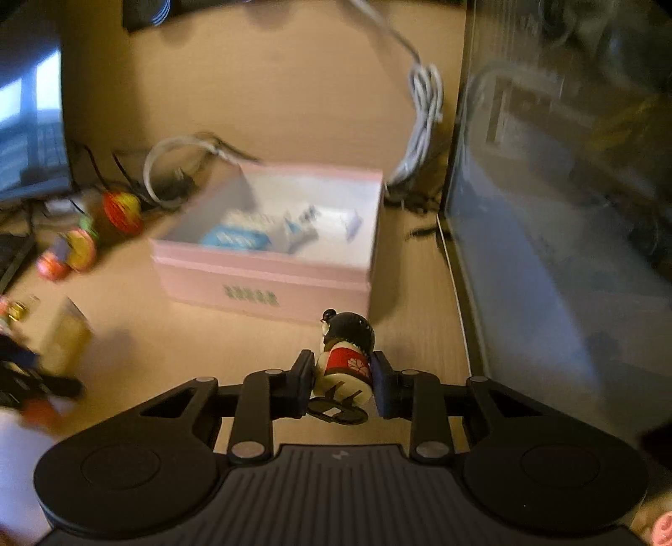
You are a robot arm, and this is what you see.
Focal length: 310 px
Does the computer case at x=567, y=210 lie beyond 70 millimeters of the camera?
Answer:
yes
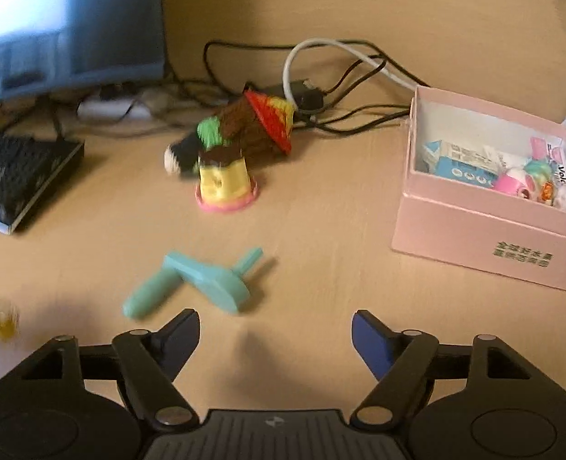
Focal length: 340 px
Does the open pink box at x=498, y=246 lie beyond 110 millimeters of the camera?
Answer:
yes
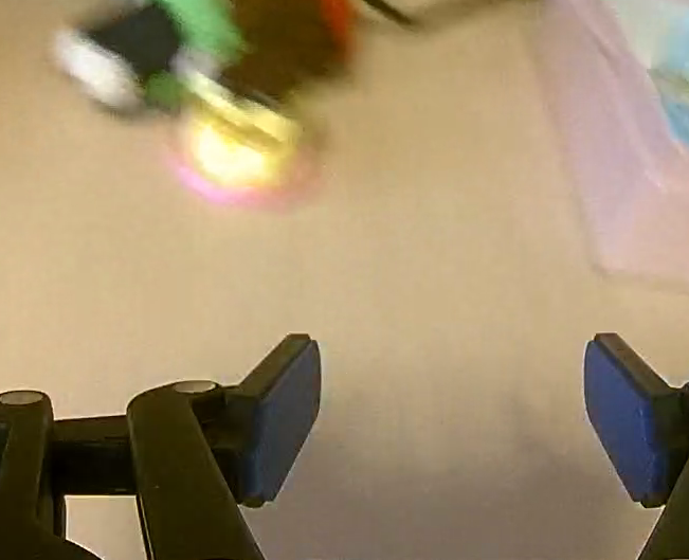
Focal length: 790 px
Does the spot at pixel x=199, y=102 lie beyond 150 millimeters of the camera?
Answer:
yes
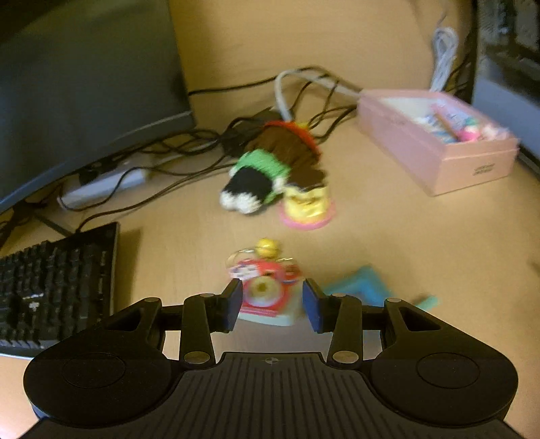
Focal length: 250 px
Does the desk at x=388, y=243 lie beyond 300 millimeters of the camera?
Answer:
no
